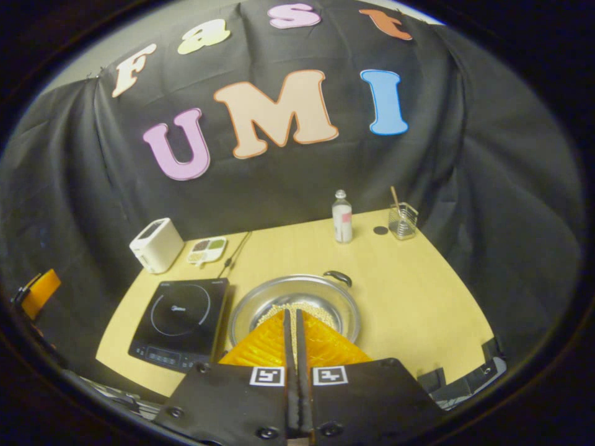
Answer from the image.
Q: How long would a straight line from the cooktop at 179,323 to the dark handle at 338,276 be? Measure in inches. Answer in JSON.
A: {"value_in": 17.4}
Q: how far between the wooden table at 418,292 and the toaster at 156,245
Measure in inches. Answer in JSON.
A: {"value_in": 34.6}
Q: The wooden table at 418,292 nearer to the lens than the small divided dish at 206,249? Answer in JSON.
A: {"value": true}
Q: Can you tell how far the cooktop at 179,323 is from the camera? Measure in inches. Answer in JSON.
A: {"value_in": 14.9}
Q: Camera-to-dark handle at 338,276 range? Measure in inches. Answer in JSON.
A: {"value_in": 19.4}
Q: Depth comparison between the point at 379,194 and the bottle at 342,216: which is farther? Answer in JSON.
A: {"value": "point at 379,194"}
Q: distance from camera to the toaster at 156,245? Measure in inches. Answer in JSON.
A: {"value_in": 24.3}
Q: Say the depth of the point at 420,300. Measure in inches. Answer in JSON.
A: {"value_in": 15.2}
